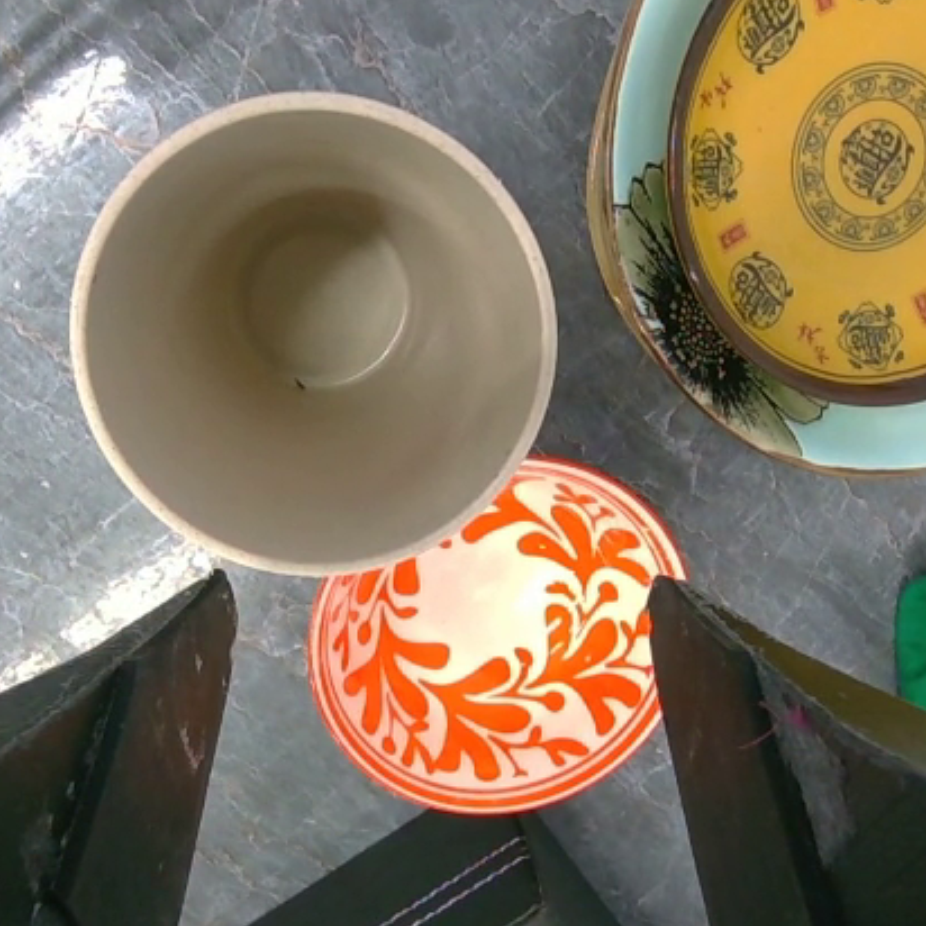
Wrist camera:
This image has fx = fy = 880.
Hooking the yellow-gold plate at (909, 115) and towing it leftward across the picture would take it which way, toward the centre or away from the centre? Toward the centre.
Splitting the image down the middle and listing items per half, on which half's list, right or left, does the beige cup not appear? Right.
If the beige cup had to be moved to sit on the centre marker, should it go right or left? Right.
